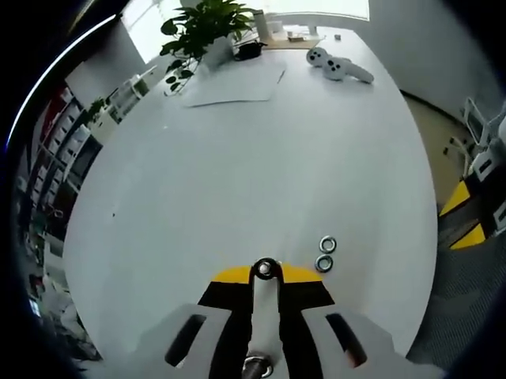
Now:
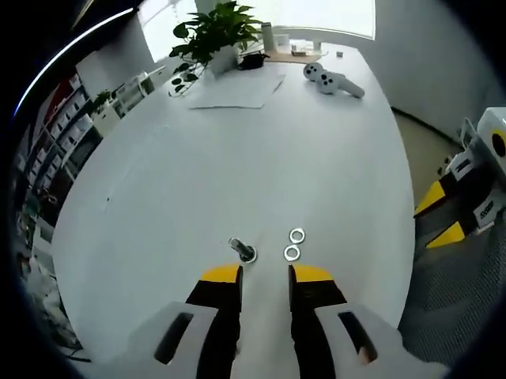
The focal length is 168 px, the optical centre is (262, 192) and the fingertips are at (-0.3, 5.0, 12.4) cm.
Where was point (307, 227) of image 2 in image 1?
[325, 227]
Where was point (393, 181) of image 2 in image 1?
[413, 174]
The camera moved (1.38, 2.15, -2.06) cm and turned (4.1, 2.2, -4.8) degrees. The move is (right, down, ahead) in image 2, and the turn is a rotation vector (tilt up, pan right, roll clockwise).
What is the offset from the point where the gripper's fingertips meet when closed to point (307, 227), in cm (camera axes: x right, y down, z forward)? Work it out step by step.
Same point in image 1: (325, 227)
Lens distortion: too large to triangulate
Depth ≈ 19.2 cm
Right of the camera ≈ 5.3 cm
Down from the camera ≈ 4.1 cm
Offset = (right, down, depth) - fingertips = (5.3, 4.1, 19.2) - (-0.3, 5.0, 12.4) = (5.6, -0.9, 6.8) cm
Between the fingers? no
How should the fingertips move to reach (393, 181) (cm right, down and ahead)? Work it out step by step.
Same point in image 1: (413, 174)
Lens distortion: too large to triangulate
Depth ≈ 20.2 cm
Right of the camera ≈ 20.3 cm
Down from the camera ≈ -1.7 cm
Offset = (right, down, depth) - fingertips = (20.3, -1.7, 20.2) - (-0.3, 5.0, 12.4) = (20.6, -6.7, 7.8) cm
Between the fingers? no
